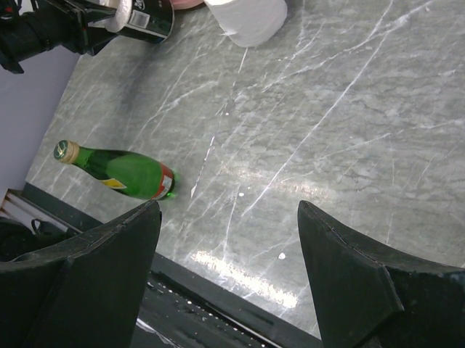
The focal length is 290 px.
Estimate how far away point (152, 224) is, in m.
0.134
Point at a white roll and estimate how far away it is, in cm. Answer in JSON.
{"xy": [249, 22], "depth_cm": 44.3}
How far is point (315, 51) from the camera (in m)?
0.437
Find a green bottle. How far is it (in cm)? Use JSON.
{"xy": [133, 174], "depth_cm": 40.8}
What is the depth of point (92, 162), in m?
0.370
